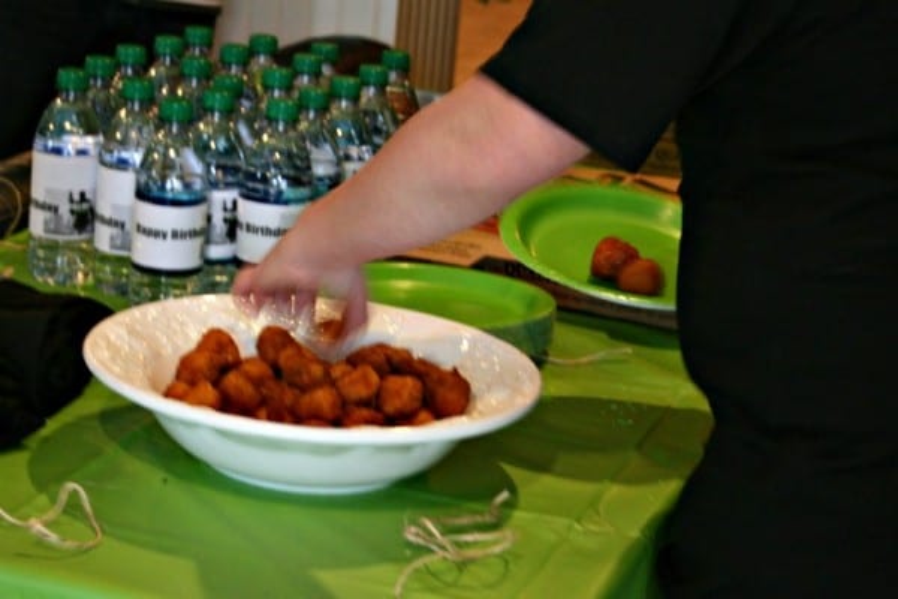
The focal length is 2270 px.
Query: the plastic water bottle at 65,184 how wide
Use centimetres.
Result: 5.7 cm
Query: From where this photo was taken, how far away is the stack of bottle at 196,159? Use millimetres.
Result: 2019 mm
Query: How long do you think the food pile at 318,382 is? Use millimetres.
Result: 224 mm
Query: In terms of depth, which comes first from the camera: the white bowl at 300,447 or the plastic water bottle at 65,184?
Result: The white bowl
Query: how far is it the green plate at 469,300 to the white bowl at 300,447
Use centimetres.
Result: 51.3 cm
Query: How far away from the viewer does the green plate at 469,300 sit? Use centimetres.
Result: 211.3 cm
